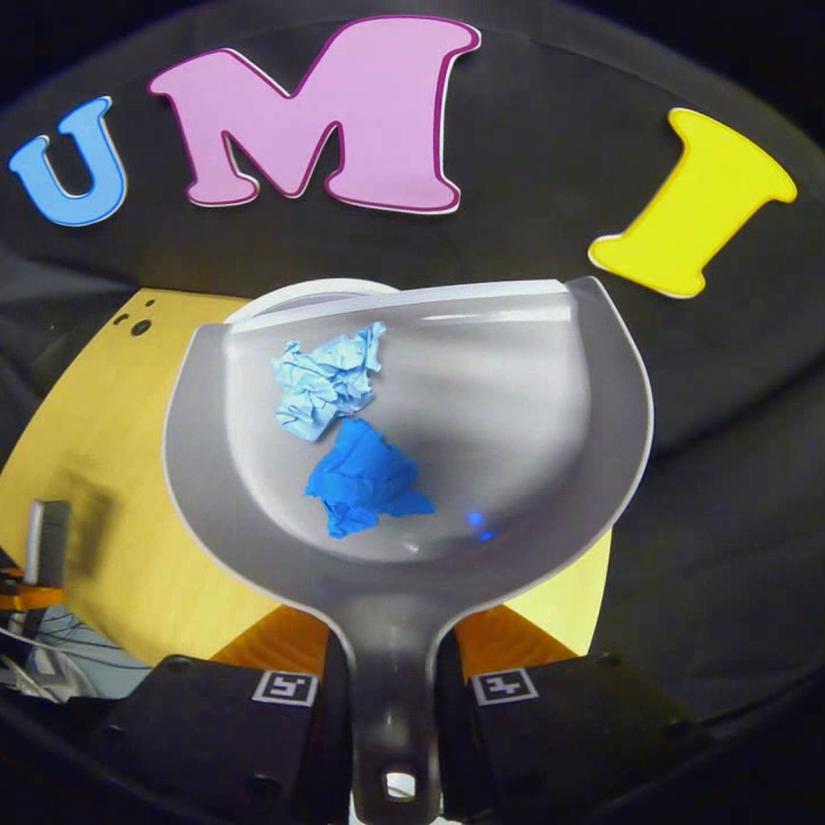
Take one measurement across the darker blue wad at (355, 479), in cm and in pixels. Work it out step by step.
Actual span ≈ 4.6 cm
Endpoints: (315, 497), (406, 457)
Span in pixels = √((406 − 315)² + (497 − 457)²) = 99 px
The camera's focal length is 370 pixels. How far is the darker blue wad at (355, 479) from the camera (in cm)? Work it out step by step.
Distance from the camera = focal length × actual span ÷ span in pixels = 370 × 4.6 ÷ 99 = 17.2 cm
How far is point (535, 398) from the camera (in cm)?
15.6
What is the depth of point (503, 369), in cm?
16.1
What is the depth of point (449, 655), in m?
0.083
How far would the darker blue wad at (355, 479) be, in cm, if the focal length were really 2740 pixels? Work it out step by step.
Distance from the camera = focal length × actual span ÷ span in pixels = 2740 × 4.6 ÷ 99 = 127.3 cm
